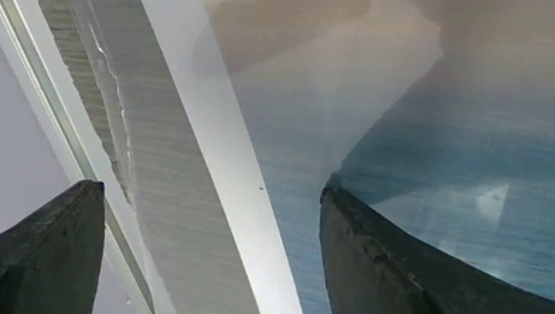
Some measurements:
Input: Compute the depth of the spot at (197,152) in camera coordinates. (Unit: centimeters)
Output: About 16.3 cm.
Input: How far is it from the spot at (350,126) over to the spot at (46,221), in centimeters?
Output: It's about 6.6 cm.
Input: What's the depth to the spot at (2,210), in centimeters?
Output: Approximately 27.1 cm.
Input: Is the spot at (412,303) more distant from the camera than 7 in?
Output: no
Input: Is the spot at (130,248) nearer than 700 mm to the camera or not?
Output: yes
